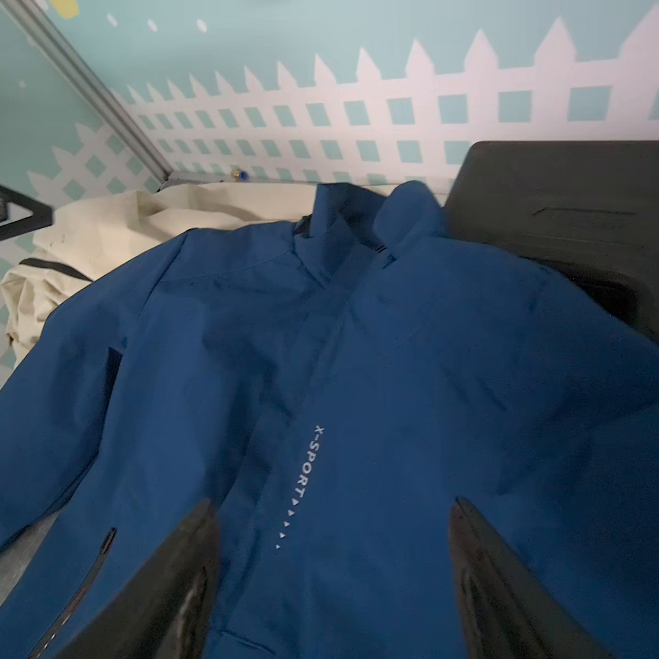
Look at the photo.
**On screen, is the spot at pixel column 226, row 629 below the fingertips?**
yes

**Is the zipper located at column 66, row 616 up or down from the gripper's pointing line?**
down

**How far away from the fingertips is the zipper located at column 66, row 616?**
415 millimeters

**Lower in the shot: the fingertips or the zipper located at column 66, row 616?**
the zipper located at column 66, row 616

